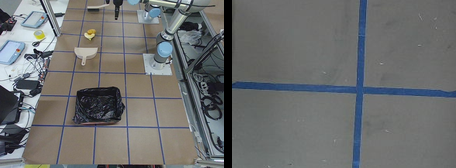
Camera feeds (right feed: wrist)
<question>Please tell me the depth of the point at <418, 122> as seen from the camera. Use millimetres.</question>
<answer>513</answer>
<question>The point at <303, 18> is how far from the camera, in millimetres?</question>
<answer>497</answer>
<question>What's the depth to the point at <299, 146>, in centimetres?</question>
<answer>50.6</answer>
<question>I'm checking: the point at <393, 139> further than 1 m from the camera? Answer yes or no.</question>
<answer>no</answer>
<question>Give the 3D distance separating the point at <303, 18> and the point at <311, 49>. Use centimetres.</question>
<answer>4.4</answer>
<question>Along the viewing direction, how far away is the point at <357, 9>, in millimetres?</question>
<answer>501</answer>
